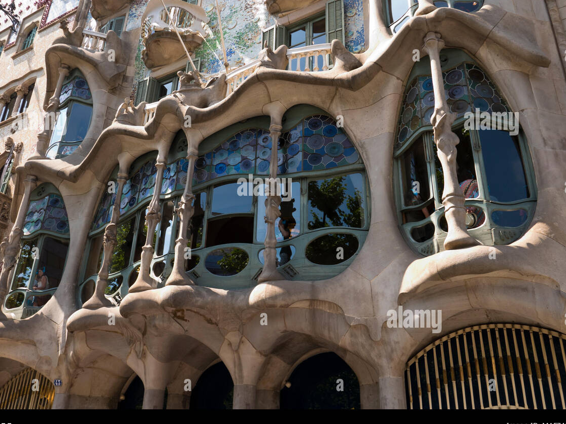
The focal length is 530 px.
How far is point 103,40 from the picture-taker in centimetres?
1535

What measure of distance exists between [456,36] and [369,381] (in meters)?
5.84

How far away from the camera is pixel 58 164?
42.1ft

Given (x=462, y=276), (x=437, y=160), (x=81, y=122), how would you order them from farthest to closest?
(x=81, y=122) > (x=437, y=160) > (x=462, y=276)

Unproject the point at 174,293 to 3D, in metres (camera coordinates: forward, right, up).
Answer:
(8.57, -1.78, -1.34)

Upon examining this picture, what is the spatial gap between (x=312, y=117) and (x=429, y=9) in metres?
2.73

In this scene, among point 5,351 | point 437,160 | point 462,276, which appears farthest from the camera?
point 5,351

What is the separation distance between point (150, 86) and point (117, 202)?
14.2 feet

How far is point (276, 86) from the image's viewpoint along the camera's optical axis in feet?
32.0

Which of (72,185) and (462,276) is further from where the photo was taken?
(72,185)

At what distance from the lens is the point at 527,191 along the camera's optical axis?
7752mm

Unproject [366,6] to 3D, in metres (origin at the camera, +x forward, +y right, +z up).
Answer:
(11.60, 1.83, 4.52)

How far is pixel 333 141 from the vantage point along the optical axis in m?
9.73

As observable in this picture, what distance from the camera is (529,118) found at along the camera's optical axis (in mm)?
8074

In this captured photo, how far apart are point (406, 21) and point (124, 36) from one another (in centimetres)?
968

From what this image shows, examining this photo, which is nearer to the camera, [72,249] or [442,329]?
[442,329]

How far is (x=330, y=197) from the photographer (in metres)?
9.32

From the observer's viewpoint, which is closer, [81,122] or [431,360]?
[431,360]

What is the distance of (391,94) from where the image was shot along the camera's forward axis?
9244 mm

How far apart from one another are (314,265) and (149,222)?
3.34 metres

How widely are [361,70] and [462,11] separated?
1832mm

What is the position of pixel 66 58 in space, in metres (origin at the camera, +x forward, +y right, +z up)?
(14.36, -6.01, 4.26)

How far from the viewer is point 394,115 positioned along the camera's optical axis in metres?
9.18
